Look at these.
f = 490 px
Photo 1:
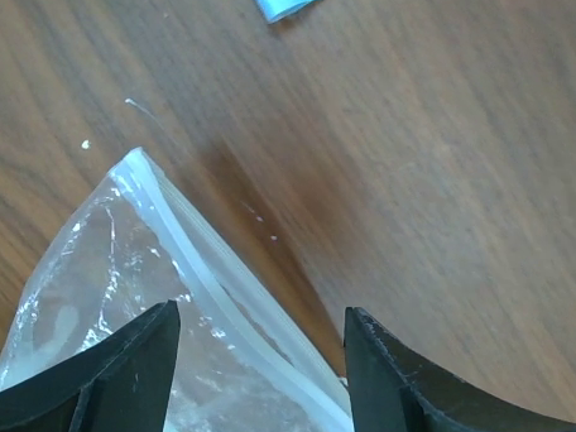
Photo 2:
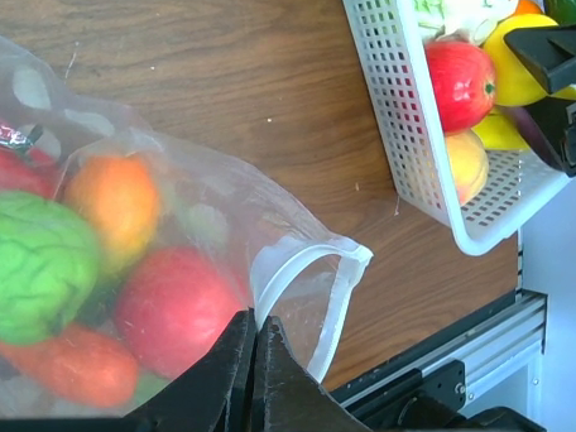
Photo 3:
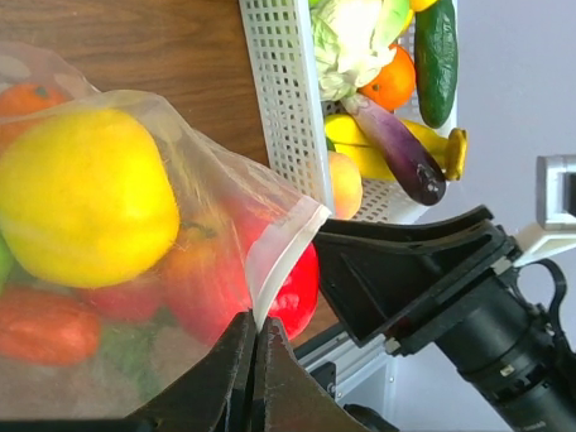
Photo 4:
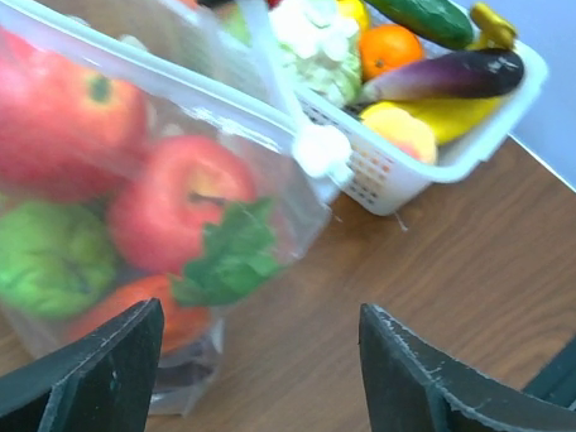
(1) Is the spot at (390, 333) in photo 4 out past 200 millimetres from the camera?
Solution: No
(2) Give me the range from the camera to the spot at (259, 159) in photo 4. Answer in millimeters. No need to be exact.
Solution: 177 millimetres
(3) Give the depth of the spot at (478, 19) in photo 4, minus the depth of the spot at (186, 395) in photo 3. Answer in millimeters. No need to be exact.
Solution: 373 millimetres
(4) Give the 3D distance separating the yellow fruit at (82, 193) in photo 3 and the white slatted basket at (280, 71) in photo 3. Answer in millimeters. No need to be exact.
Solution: 274 millimetres
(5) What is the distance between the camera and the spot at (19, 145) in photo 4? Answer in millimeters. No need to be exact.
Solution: 192 millimetres
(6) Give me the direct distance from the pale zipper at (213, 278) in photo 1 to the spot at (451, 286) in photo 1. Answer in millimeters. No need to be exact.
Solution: 102 millimetres
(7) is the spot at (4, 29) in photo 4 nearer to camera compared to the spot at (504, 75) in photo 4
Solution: Yes
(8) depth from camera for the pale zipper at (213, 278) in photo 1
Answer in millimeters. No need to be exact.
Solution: 164 millimetres
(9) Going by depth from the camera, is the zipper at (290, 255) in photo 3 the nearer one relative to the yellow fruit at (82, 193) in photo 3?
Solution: Yes
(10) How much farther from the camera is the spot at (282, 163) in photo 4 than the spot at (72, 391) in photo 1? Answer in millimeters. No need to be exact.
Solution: 92 millimetres
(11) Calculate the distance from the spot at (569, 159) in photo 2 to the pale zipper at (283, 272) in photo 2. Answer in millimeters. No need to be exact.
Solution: 350 millimetres
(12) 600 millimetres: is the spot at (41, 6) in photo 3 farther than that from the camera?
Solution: No
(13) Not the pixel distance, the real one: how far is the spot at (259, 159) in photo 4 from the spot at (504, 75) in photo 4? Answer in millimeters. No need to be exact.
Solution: 348 millimetres
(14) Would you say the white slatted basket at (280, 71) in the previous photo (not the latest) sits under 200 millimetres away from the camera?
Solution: No
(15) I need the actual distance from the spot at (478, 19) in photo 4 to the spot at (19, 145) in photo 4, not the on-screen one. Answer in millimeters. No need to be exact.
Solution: 412 millimetres
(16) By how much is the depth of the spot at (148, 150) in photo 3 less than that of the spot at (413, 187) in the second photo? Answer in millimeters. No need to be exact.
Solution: 238 millimetres
